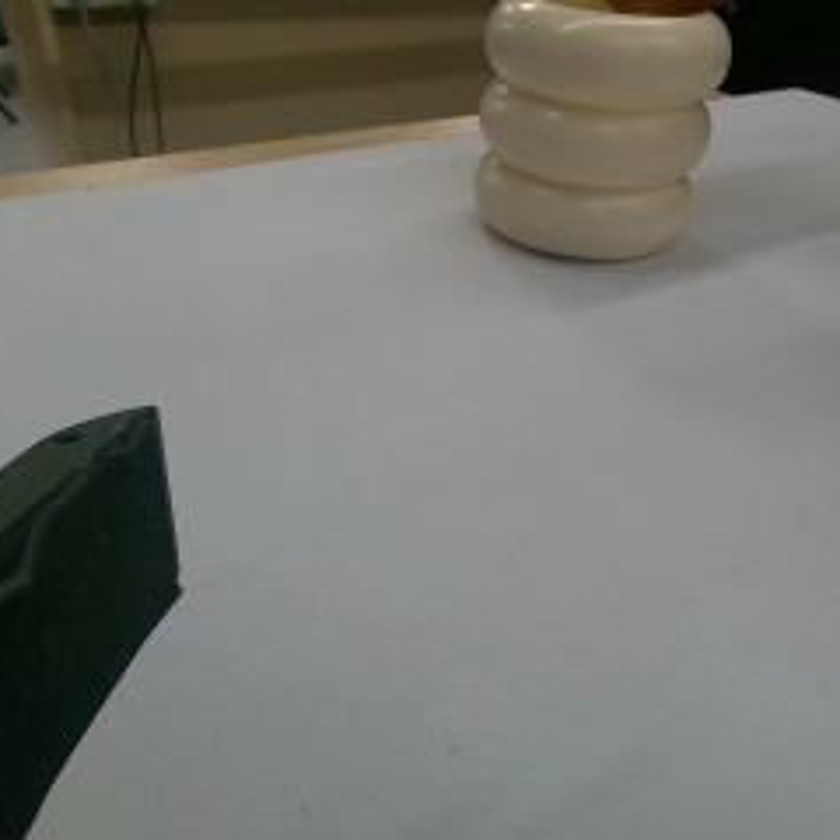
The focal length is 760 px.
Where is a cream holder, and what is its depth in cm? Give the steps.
Position in the image: (596, 127)
Endpoints: (480, 120), (710, 139)
Size in the image = √((710 − 480)² + (139 − 120)²) = 231 px
Real size ≈ 9.9 cm
Depth = focal length × real size ÷ size in the image = 760 × 9.9 ÷ 231 = 32.6 cm
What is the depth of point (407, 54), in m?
1.573
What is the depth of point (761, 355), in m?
0.285
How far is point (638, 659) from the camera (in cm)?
17.1
